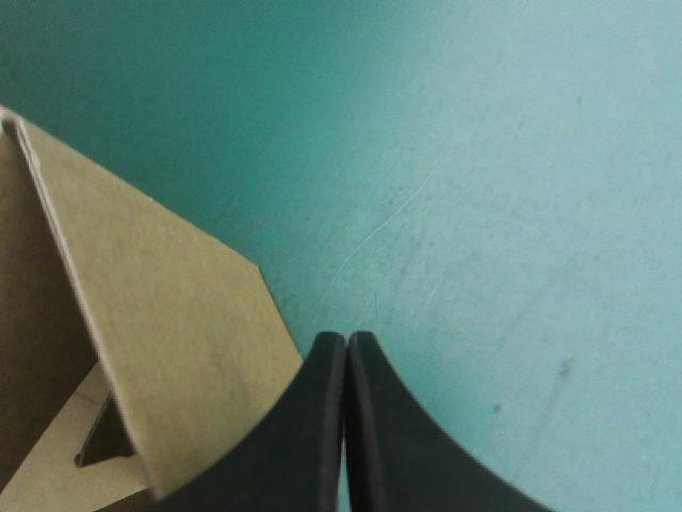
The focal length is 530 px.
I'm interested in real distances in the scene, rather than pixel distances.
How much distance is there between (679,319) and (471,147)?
13.2cm

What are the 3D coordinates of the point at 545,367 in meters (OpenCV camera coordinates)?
(0.100, 0.066, 0.258)

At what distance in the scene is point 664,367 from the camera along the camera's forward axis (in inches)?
9.95

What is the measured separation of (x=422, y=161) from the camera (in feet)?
0.95

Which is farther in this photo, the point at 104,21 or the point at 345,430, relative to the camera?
the point at 104,21

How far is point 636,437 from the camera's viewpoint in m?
0.25

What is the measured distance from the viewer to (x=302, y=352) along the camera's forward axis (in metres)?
0.27

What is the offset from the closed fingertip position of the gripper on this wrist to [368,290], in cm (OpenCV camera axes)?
(1.3, -0.1, 15.2)

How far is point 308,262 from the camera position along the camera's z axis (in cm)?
28.1

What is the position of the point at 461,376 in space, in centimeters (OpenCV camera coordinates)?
(6.0, 7.1, 26.1)

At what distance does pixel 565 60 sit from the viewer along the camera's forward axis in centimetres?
29.6

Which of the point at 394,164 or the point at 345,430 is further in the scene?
the point at 394,164

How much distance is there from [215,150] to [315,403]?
239 mm

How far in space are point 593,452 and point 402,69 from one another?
0.22 m

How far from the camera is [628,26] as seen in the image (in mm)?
298

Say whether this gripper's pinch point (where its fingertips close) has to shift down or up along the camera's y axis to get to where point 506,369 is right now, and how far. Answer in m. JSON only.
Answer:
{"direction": "down", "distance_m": 0.036}

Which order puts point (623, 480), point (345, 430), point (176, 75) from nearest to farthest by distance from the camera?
point (345, 430) → point (623, 480) → point (176, 75)

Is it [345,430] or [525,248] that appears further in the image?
[525,248]

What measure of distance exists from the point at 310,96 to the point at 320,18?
0.05m

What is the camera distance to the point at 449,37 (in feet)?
1.00

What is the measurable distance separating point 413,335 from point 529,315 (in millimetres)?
58

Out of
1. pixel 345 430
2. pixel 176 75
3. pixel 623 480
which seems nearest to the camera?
pixel 345 430

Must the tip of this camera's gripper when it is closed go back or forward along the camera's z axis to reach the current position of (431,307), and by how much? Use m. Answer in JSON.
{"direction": "forward", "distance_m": 0.148}

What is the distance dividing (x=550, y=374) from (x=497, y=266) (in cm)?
5.8

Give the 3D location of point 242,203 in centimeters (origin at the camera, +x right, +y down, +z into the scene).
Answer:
(-5.4, -1.6, 29.4)

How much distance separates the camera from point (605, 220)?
27.2 cm

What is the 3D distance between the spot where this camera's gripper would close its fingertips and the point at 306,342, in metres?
0.15
